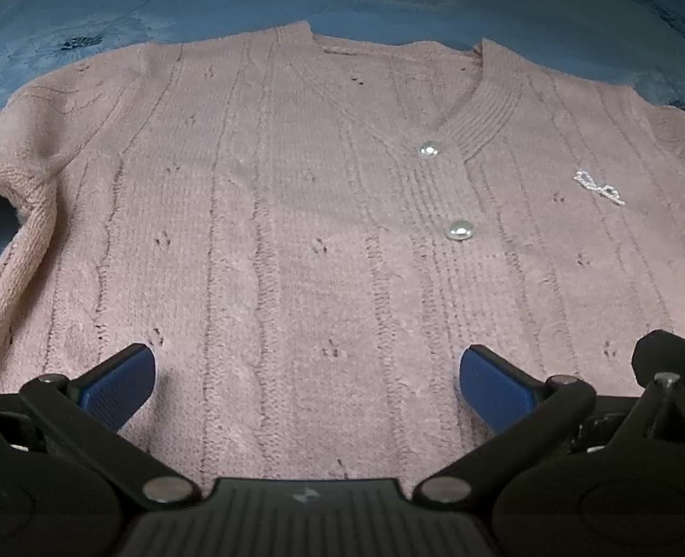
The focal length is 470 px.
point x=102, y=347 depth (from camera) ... 0.17 m.
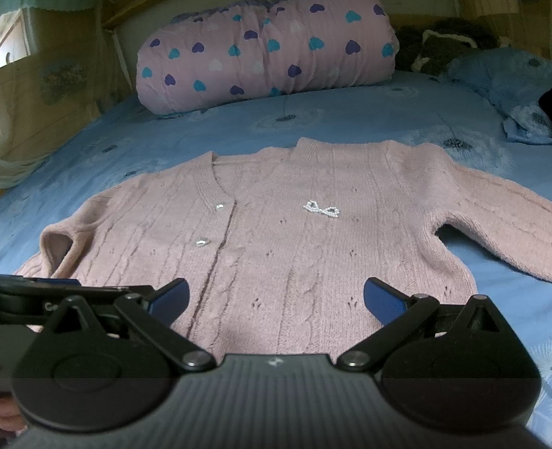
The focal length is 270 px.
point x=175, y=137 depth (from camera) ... 0.64 m.
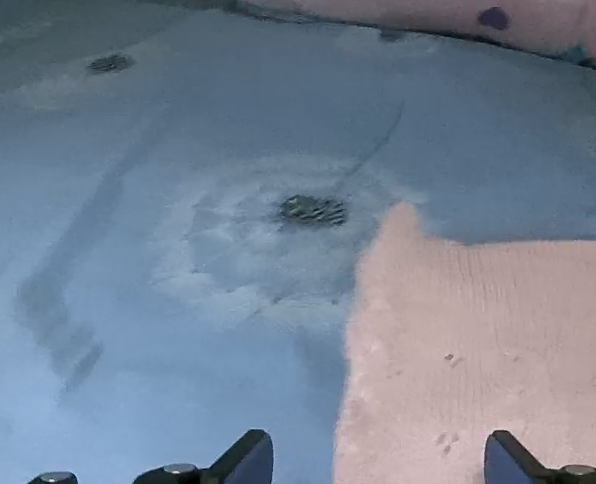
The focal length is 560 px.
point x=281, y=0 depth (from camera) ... 0.70 m.
